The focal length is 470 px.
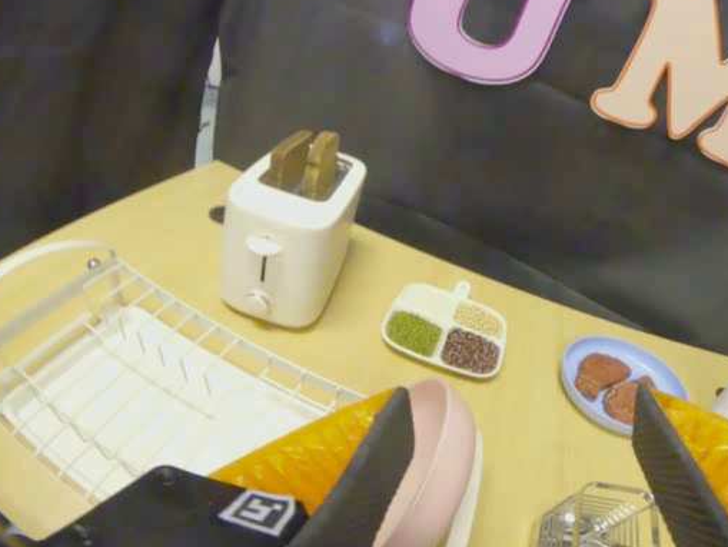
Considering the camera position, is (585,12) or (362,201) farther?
(362,201)

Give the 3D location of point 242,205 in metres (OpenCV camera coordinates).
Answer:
(-0.131, -0.075, 0.479)

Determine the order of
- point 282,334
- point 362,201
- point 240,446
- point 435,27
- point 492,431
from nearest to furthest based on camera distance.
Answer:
1. point 240,446
2. point 492,431
3. point 282,334
4. point 435,27
5. point 362,201

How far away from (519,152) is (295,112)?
0.445 meters

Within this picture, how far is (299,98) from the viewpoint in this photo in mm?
849

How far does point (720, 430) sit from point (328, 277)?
0.507m

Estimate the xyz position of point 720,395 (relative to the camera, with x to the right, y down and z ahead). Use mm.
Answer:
(484, 229, 513)

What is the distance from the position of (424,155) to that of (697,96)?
488 mm

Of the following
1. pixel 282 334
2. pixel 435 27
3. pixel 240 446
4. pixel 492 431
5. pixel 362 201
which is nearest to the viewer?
pixel 240 446

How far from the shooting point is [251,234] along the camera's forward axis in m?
0.493

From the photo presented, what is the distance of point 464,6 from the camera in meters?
0.642

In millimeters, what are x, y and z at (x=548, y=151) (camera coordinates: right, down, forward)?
(299, -233, 706)

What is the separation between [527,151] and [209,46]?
684mm

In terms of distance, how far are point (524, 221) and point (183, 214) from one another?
0.592 meters

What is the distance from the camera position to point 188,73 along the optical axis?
0.833 meters

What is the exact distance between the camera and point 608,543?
32.3 centimetres

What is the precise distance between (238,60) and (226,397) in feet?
2.484

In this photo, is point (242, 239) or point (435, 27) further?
point (435, 27)

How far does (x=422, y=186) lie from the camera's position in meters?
0.838

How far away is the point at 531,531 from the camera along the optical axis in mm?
386

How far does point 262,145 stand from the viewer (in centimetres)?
94.1

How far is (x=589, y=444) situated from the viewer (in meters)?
0.486
